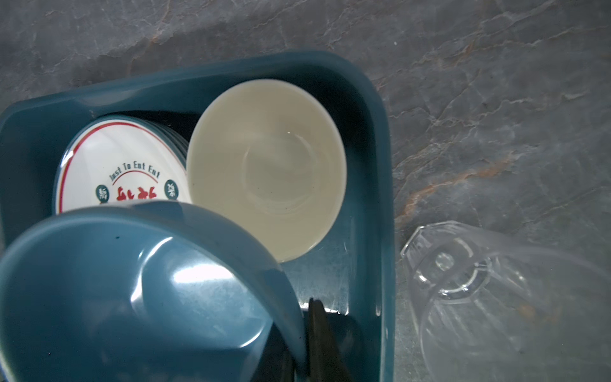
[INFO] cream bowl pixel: (266, 169)
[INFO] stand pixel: Not in frame.
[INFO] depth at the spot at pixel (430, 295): 0.183 meters.
